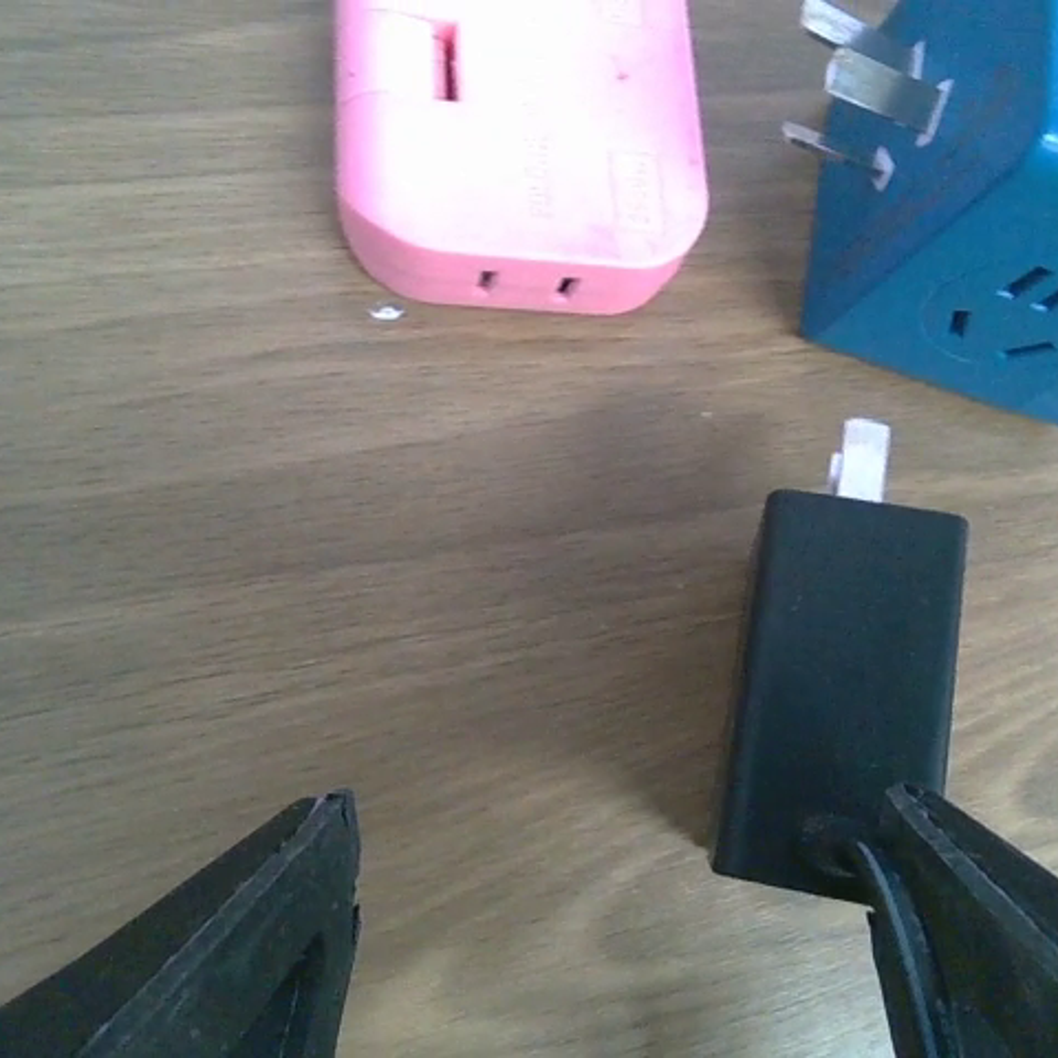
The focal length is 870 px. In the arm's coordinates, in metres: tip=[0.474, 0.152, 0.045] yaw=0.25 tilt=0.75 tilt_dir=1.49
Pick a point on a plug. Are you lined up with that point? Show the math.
Plug: at (849, 640)
Going straight down, the gripper lands at: (547, 829)
Error right in the picture ≈ 0.033 m
Error up in the picture ≈ 0.025 m
Picture right, in the arm's axes = (cos(yaw), sin(yaw)) = (cos(0.25), sin(0.25)) = (0.969, 0.247)
Picture up, in the arm's axes = (-sin(yaw), cos(yaw)) = (-0.247, 0.969)
Move = error right × picture right + error up × picture up = 0.033 × (0.969, 0.247) + 0.025 × (-0.247, 0.969) = (0.026, 0.032) m
New position = tip + move = (0.474, 0.152) + (0.026, 0.032) = (0.500, 0.184) m
Length of the move = √(0.026² + 0.032²) = 0.041 m
Lined up (within 0.02 m)? 0.041 ≥ 0.02, so no
